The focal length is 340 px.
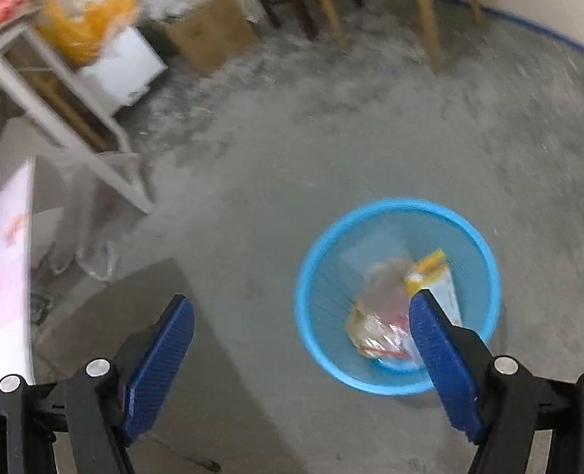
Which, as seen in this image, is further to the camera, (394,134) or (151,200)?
(151,200)

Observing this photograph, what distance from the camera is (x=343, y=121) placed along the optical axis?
0.843 m

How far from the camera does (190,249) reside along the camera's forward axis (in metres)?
0.844

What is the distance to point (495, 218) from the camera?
57.3cm

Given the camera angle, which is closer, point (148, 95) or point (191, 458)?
point (191, 458)

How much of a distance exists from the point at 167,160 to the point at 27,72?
1000 millimetres

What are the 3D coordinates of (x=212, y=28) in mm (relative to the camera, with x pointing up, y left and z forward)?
(804, 314, 1122)

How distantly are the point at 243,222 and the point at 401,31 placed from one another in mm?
814

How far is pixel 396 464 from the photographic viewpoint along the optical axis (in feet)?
1.487

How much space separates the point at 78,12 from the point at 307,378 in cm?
180.7

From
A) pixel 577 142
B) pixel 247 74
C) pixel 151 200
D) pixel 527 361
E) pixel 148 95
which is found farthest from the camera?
pixel 148 95

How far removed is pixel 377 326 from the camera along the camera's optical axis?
1.650ft

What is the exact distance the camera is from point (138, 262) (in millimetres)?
905

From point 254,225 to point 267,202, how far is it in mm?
64

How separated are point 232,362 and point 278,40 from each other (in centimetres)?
116.9

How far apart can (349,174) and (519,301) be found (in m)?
0.455

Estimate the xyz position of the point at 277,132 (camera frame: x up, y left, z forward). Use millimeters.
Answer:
(292, 41, 923)

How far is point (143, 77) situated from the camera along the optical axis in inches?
52.05

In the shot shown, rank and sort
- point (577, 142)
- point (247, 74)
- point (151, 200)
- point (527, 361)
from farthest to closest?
point (247, 74) > point (151, 200) > point (577, 142) > point (527, 361)

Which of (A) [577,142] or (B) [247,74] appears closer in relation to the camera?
(A) [577,142]

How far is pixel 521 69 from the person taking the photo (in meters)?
0.689

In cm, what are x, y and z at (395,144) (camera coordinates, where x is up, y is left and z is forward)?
(21.4, -24.0, 74.6)

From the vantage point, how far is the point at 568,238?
487 mm
